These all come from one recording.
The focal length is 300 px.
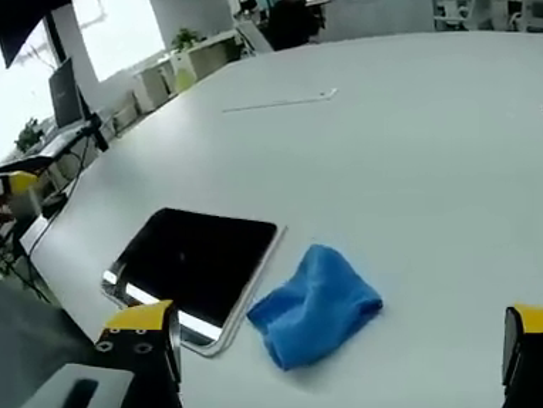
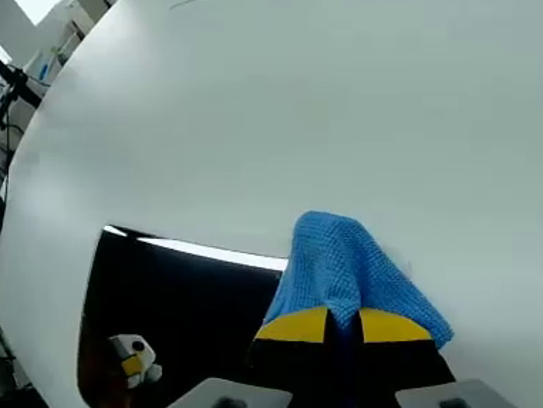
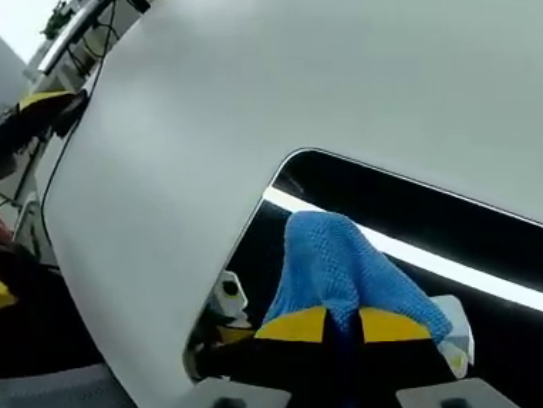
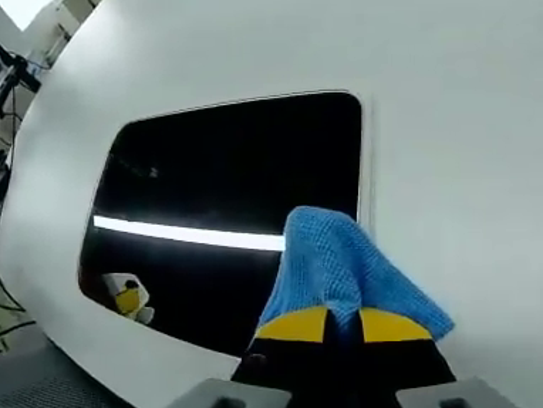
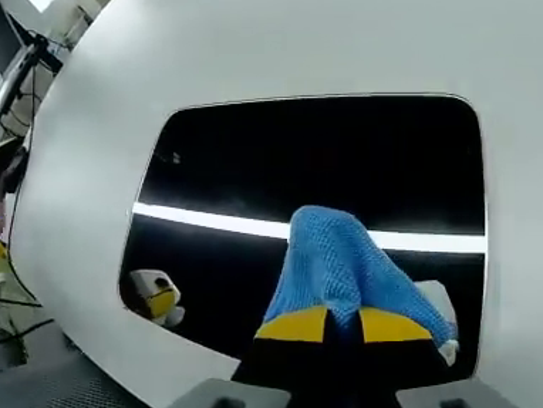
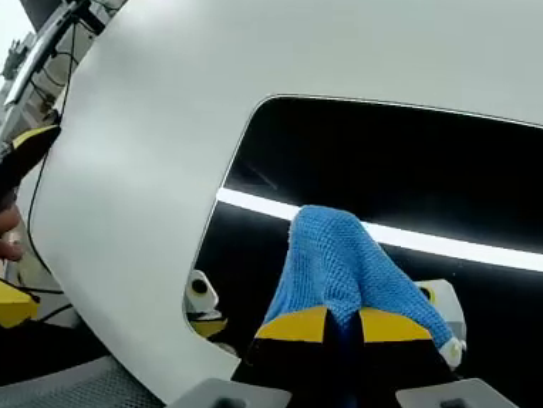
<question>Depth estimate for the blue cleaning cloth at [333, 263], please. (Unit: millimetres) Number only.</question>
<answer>123</answer>
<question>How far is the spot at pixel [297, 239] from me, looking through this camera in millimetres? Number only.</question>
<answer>138</answer>
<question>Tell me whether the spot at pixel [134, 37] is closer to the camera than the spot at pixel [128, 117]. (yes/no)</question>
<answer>no</answer>
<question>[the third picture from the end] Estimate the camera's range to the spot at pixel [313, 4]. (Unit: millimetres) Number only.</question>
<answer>226</answer>
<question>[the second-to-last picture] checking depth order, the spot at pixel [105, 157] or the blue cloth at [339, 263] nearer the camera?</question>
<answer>blue cloth at [339, 263]</answer>
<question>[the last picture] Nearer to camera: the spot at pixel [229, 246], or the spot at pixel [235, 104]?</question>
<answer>spot at pixel [229, 246]</answer>
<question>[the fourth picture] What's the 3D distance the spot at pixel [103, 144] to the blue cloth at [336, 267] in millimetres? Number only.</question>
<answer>269</answer>
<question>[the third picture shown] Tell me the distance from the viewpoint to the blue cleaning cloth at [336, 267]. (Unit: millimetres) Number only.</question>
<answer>122</answer>
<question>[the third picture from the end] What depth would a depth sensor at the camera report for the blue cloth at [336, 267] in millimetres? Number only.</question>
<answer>121</answer>
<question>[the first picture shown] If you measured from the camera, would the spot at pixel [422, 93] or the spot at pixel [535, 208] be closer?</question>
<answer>spot at pixel [535, 208]</answer>
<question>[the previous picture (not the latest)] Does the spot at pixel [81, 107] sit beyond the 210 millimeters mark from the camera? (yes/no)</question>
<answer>yes</answer>
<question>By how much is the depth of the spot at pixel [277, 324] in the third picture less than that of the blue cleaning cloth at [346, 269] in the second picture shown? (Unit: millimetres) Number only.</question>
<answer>24</answer>
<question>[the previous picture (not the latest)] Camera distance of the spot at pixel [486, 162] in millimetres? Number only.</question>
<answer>127</answer>
